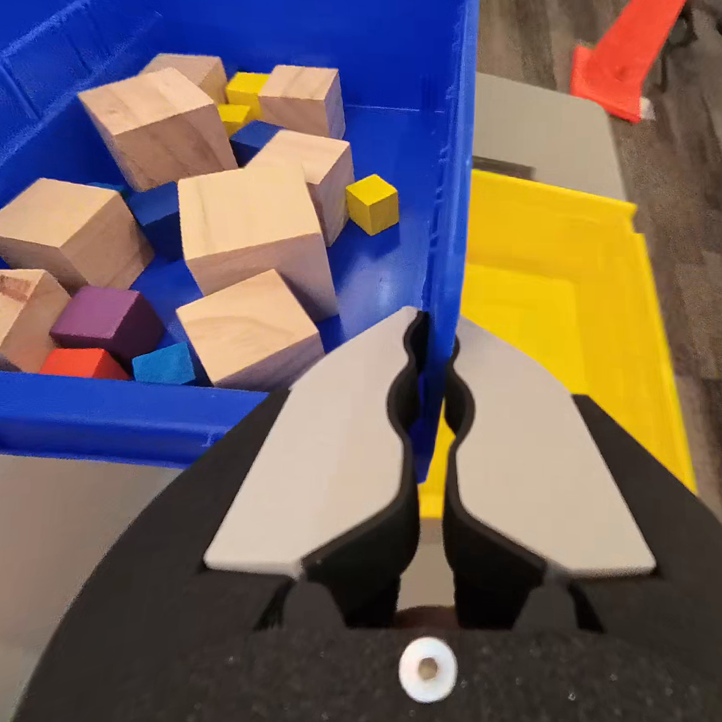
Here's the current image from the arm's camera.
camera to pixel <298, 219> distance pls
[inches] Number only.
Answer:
7.3
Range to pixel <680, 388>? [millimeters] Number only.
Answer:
1242
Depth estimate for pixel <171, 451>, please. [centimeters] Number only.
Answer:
15.7
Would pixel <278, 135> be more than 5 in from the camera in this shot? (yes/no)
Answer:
yes
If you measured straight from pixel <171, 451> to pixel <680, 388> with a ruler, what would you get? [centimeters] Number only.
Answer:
149.1
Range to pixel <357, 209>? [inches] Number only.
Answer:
9.5
